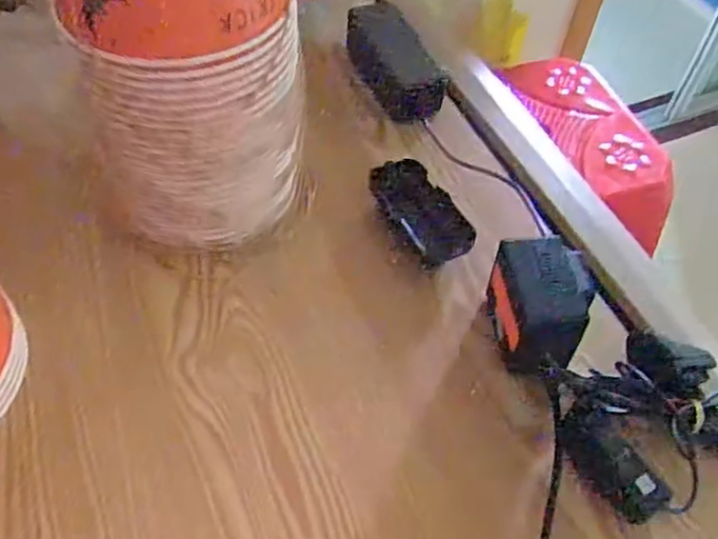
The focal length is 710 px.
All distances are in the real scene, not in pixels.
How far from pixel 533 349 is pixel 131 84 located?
0.328 metres

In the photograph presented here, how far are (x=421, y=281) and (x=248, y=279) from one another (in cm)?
14.2

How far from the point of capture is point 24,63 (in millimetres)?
696

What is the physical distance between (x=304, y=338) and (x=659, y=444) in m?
0.260

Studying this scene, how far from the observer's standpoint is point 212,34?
1.449ft

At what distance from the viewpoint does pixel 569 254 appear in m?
0.502

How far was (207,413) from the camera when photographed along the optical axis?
1.618 feet

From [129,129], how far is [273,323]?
177mm

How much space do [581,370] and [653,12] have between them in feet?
5.845

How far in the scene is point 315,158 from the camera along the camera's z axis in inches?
25.68

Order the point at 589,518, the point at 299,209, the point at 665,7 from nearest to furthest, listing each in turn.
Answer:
the point at 589,518, the point at 299,209, the point at 665,7

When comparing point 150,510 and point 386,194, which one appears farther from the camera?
point 386,194

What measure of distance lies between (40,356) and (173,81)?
8.74 inches

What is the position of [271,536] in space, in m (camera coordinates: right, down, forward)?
(-0.055, 0.169, 0.446)

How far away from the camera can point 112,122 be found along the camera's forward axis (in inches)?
18.82

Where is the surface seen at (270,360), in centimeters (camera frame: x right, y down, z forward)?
(-6.5, 6.8, 52.4)

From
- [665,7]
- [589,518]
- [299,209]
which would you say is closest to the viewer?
[589,518]

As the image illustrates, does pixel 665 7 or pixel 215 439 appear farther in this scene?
pixel 665 7

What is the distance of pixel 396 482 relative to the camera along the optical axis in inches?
18.77

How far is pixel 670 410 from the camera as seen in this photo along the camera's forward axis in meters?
0.473

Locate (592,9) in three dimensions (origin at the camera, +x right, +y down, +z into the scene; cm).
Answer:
(47.0, -52.2, 141.8)

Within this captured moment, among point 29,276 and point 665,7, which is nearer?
point 29,276

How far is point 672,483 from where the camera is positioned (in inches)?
17.92
